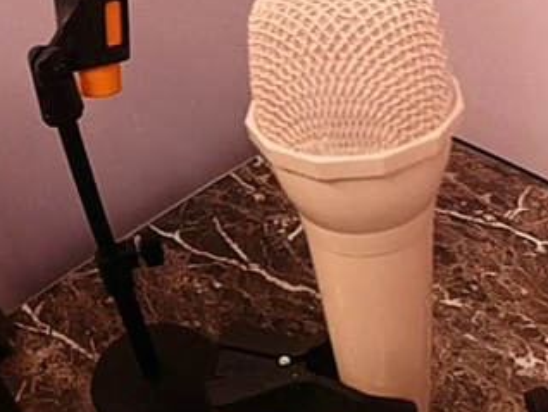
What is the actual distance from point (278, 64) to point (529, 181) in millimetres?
598

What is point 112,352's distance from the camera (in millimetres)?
480

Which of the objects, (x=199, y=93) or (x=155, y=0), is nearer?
(x=155, y=0)

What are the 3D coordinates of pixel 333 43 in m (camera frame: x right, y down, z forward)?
(0.011, -0.032, 0.112)

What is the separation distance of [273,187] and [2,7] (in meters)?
0.348

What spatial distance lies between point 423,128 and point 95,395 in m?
0.411

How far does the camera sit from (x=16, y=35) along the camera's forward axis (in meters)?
0.495

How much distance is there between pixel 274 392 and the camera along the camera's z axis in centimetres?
20.0

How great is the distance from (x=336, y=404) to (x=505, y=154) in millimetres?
588

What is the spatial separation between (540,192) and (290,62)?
589 mm

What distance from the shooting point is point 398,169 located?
120mm

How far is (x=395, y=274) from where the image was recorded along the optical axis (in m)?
0.150

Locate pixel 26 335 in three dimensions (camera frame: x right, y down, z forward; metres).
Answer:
(-0.236, 0.118, 0.519)

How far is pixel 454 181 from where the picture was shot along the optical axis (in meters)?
0.648

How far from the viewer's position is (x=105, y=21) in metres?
0.307

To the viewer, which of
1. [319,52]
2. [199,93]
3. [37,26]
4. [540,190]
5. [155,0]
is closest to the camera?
[319,52]

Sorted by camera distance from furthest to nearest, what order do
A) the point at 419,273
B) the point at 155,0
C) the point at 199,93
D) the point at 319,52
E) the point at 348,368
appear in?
the point at 199,93 > the point at 155,0 > the point at 348,368 > the point at 419,273 > the point at 319,52

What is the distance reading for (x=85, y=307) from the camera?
0.544 meters

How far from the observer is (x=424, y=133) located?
0.119 m

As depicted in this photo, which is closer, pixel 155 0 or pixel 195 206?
pixel 155 0

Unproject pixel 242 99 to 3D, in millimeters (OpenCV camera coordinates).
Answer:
(-40, -134, 735)

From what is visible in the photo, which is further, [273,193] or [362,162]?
[273,193]
